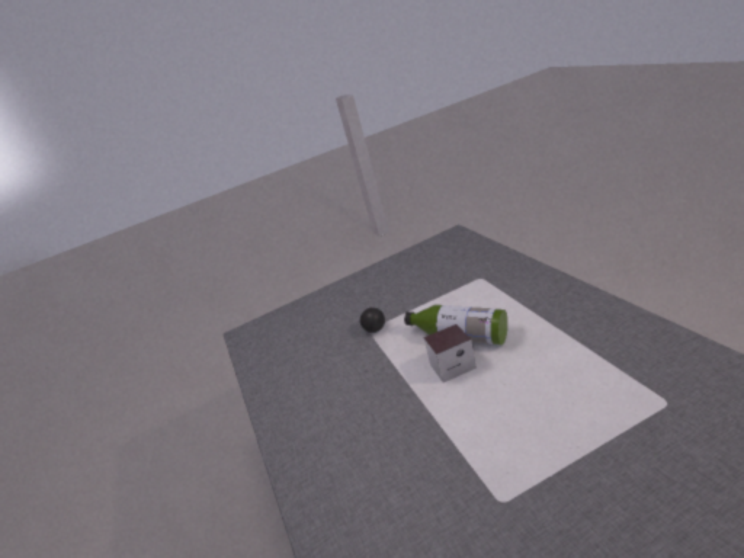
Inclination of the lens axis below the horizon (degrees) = 29
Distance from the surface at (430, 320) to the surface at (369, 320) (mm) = 143
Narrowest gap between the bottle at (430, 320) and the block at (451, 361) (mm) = 10
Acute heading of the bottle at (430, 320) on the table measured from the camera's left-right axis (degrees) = 27
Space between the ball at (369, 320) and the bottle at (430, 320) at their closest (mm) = 54
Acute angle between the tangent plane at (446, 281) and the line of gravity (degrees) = 90
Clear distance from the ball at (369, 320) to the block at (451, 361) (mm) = 156
